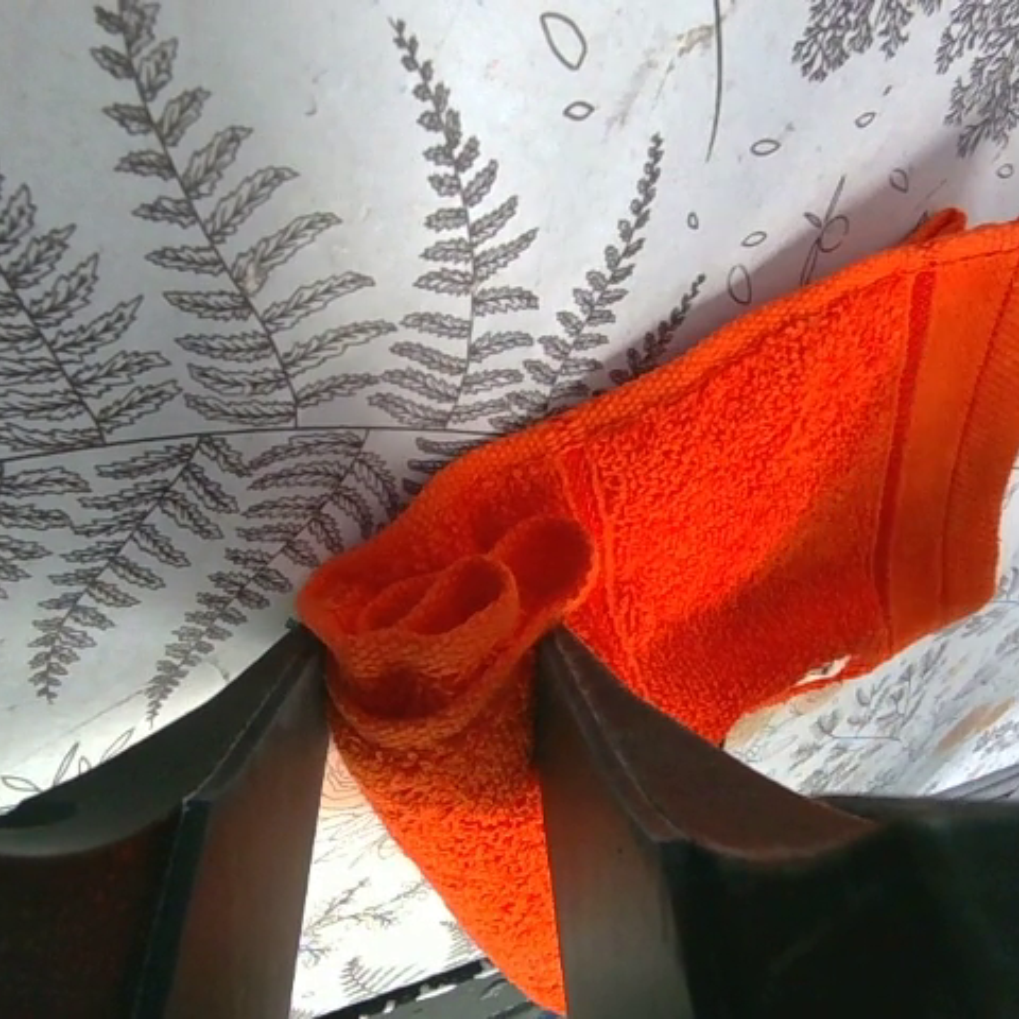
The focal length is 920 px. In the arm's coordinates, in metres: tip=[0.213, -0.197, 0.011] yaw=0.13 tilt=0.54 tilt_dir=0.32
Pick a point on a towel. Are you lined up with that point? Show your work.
Towel: pixel (455, 616)
Going straight down, the gripper lands at: (429, 638)
Error right in the picture ≈ -0.002 m
Error up in the picture ≈ 0.017 m
Picture right, in the arm's axes = (cos(yaw), sin(yaw)) = (cos(0.13), sin(0.13)) = (0.992, 0.130)
Picture up, in the arm's axes = (-sin(yaw), cos(yaw)) = (-0.130, 0.992)
Move = error right × picture right + error up × picture up = -0.002 × (0.992, 0.130) + 0.017 × (-0.130, 0.992) = (-0.004, 0.017) m
Goal = tip + move = (0.213, -0.197) + (-0.004, 0.017) = (0.209, -0.180) m
Length of the move = √((-0.004)² + 0.017²) = 0.017 m
Lined up (within 0.02 m)? 0.017 < 0.02, so yes
